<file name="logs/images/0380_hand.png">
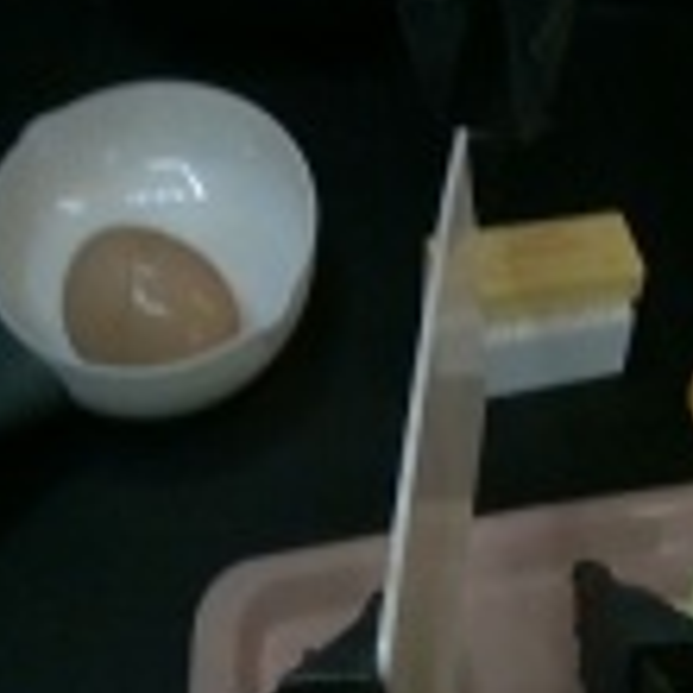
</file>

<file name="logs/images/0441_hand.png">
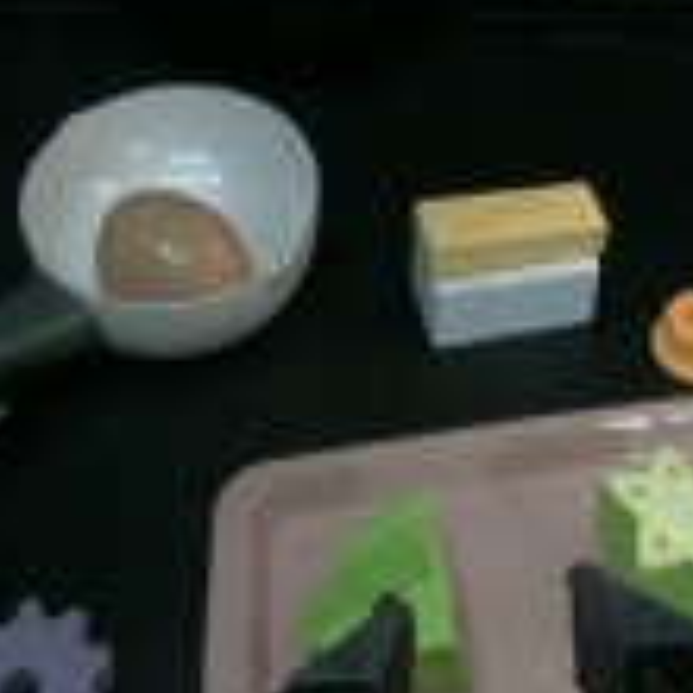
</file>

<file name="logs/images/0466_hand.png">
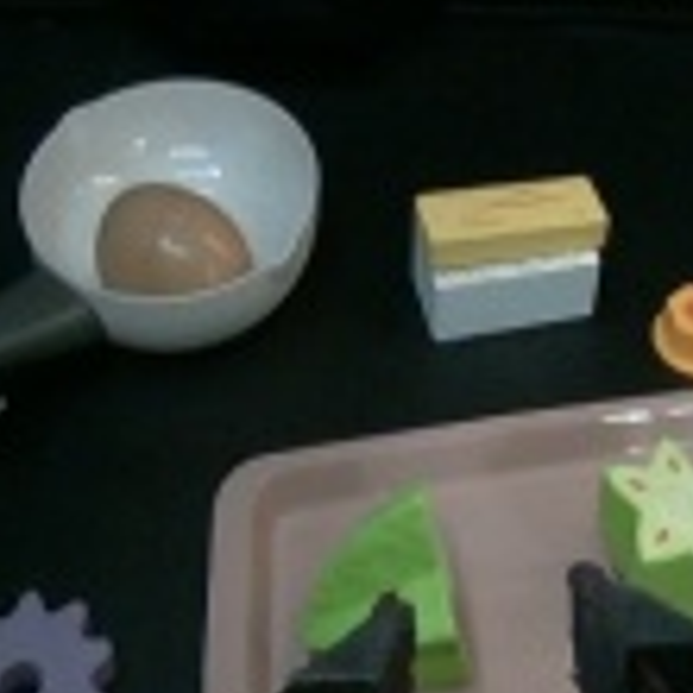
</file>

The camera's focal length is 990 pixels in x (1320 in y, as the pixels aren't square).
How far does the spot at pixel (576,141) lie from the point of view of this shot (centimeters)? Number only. 48.7
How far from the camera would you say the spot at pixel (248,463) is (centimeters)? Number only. 35.8
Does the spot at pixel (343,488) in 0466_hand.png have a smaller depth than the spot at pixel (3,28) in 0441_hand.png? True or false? true
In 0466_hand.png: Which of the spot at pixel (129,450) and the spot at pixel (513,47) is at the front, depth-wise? spot at pixel (129,450)
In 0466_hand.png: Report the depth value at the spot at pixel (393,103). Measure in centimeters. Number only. 50.8
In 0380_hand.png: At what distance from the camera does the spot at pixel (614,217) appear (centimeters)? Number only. 36.0
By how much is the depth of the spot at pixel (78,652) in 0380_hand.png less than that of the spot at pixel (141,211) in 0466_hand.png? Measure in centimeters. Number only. 9.8
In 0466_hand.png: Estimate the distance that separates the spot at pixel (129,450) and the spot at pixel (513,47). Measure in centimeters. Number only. 28.0
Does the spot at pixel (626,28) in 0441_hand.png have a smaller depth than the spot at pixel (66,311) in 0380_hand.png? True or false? false
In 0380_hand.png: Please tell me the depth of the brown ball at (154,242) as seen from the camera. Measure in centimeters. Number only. 35.4
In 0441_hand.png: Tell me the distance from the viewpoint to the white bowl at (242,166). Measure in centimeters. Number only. 45.8
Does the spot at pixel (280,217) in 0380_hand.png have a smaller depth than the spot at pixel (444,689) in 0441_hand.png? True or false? false
